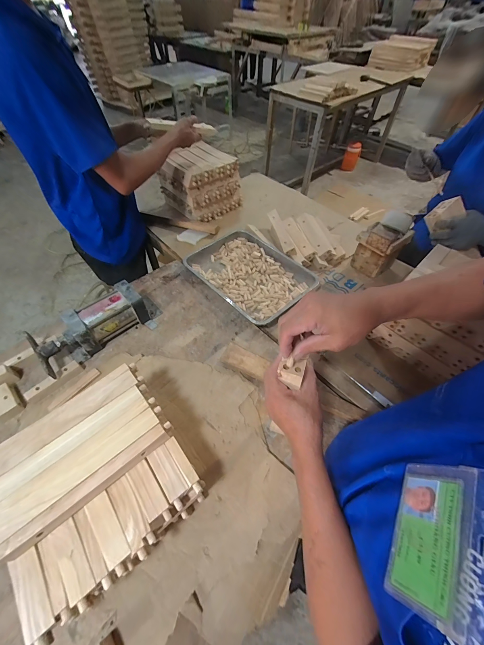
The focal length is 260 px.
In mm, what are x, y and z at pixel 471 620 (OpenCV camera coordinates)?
(137, 177, 154)

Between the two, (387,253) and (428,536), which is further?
(387,253)

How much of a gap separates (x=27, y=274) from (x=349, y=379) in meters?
2.294

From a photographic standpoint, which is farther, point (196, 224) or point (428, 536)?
point (196, 224)

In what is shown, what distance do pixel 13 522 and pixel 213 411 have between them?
354 millimetres

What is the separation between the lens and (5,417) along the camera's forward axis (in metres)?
0.583

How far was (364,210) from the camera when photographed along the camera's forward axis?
8.037ft

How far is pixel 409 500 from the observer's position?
0.747 feet

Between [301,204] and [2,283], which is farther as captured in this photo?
[2,283]

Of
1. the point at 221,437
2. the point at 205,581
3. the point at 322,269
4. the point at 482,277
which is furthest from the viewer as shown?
the point at 322,269

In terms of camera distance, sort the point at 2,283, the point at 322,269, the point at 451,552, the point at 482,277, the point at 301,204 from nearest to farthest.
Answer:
1. the point at 451,552
2. the point at 482,277
3. the point at 322,269
4. the point at 301,204
5. the point at 2,283

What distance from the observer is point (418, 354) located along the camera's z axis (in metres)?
0.657

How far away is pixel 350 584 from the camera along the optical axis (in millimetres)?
283

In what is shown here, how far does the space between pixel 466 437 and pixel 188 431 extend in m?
0.493

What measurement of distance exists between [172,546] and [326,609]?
0.295 m

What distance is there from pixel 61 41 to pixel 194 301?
654 millimetres

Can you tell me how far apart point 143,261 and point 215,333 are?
1.672 feet

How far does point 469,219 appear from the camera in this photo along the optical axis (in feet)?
2.313

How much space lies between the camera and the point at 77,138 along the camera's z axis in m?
0.588

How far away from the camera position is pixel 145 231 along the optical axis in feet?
3.396

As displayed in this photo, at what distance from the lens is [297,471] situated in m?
0.373

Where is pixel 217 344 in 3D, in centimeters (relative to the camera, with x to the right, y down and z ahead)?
(-6.7, 5.9, 71.2)

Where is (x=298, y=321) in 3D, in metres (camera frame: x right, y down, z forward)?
(0.073, -0.001, 0.335)
